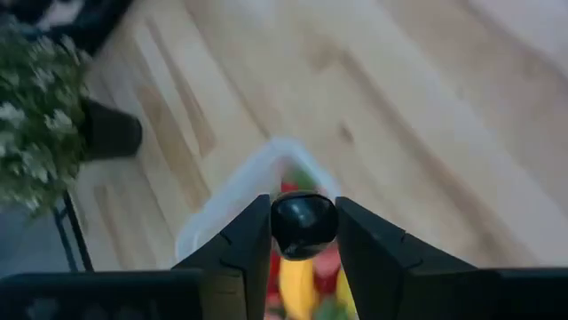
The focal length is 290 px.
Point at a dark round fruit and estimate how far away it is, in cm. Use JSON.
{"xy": [303, 225], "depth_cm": 9.5}
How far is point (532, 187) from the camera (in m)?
0.219
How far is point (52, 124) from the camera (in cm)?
28.1
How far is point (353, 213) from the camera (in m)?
0.090
